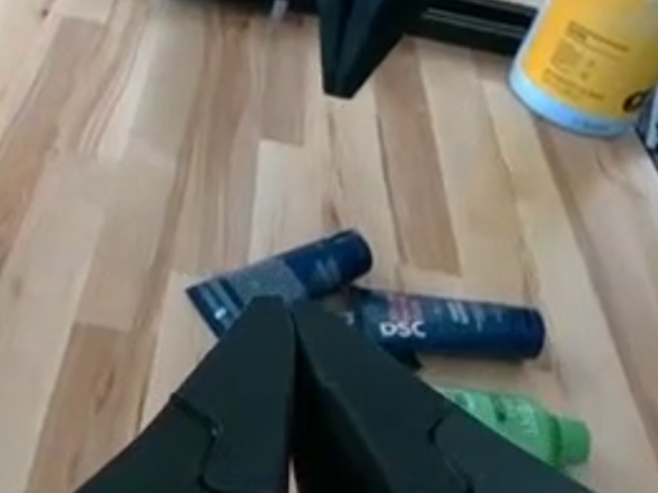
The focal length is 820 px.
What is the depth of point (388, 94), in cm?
66.3
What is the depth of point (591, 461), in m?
0.417
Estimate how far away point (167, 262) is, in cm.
47.3
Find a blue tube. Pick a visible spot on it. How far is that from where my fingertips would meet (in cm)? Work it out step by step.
Where the fingertips would meet: at (283, 350), depth: about 11.0 cm
Blue tube: at (322, 265), depth: about 45.6 cm
Ahead = object depth - fingertip depth = 45.6 - 11.0 = 34.6 cm
Right of the fingertips: about 5.4 cm
Down from the fingertips: about 1.3 cm
Straight-line distance = sqrt(ahead^2 + right^2 + down^2) = sqrt(34.6^2 + 5.4^2 + 1.3^2) = 35.0 cm
